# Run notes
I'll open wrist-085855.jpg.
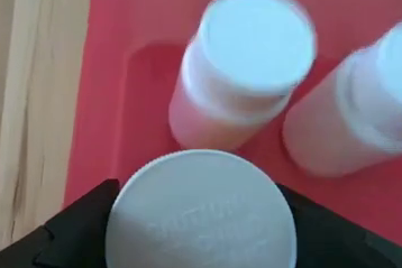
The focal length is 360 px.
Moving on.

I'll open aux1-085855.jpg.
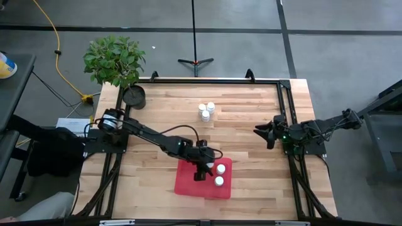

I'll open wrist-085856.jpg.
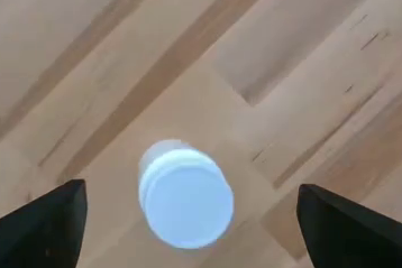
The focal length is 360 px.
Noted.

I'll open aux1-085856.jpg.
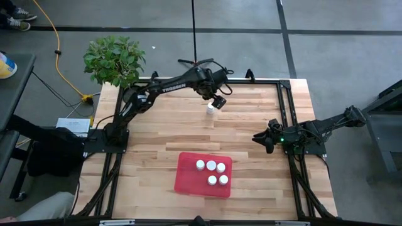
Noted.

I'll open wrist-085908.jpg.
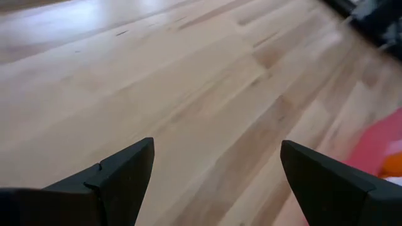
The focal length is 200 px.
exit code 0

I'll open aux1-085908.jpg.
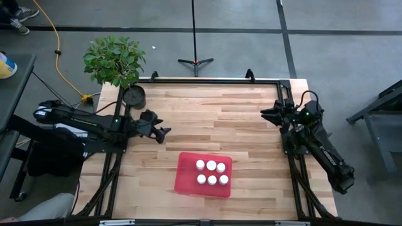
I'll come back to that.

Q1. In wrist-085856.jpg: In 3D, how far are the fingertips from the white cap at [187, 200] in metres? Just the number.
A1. 0.035

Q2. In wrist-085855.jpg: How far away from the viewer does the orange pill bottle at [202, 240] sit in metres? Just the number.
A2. 0.079

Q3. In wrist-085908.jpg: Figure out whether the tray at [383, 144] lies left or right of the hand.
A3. right

